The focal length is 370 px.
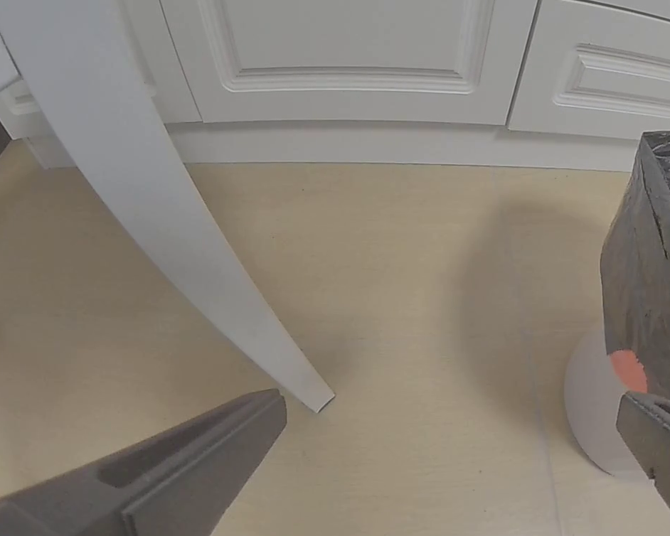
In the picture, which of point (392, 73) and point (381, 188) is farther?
point (381, 188)

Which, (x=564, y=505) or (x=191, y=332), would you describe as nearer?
(x=564, y=505)

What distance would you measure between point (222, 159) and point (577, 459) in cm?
58.9

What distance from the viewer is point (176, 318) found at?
17.25 inches

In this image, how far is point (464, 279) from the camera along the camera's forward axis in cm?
40.6

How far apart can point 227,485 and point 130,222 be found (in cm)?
7.8

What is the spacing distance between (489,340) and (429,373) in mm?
74

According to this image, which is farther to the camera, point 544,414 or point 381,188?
point 381,188

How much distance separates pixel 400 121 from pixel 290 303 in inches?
10.03

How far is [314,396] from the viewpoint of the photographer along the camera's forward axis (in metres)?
0.324

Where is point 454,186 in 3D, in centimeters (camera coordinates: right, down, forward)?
(16.1, -11.1, 47.7)

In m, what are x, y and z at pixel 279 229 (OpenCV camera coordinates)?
(-0.072, -0.047, 0.481)

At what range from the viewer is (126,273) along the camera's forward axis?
48.2 cm

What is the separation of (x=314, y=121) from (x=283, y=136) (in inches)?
2.11

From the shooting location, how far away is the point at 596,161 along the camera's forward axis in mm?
438

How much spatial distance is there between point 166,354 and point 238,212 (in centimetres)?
20.0

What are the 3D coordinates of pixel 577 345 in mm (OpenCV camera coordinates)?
(254, 92, 338)

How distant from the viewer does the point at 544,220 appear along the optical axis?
42.8cm

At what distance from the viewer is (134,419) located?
38.4 centimetres

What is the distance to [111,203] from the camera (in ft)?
0.342

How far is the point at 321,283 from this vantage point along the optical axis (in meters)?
0.433
